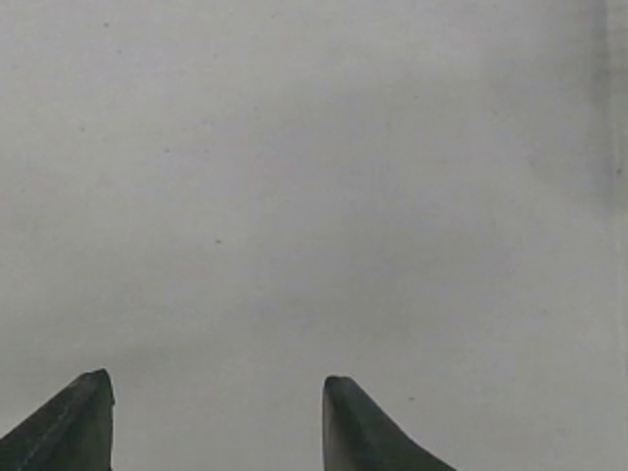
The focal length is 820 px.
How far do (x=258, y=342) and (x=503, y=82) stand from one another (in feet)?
0.303

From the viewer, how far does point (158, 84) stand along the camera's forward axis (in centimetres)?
20.5

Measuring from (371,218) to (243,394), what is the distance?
5.7 centimetres

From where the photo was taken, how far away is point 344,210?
0.707 feet

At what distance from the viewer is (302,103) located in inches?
8.31

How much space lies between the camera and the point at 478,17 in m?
0.216

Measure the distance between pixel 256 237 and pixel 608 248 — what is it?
0.313ft

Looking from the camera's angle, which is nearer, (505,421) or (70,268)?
(70,268)

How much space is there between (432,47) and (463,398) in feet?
0.307

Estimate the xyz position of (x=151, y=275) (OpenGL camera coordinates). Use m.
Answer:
(-0.042, -0.010, -0.209)

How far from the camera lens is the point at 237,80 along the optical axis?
0.208 meters

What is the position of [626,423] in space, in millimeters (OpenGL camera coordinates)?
(88, -53, -234)

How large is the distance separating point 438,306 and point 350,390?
0.089m

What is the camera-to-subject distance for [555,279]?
226 millimetres

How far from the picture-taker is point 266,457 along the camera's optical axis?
21.9 cm

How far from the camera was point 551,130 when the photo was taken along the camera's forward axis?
22.2cm

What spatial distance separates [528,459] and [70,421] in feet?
0.505

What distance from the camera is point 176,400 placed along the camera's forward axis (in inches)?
8.40

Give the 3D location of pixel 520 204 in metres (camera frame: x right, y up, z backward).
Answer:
(0.054, 0.008, -0.222)

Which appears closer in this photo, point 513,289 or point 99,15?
point 99,15
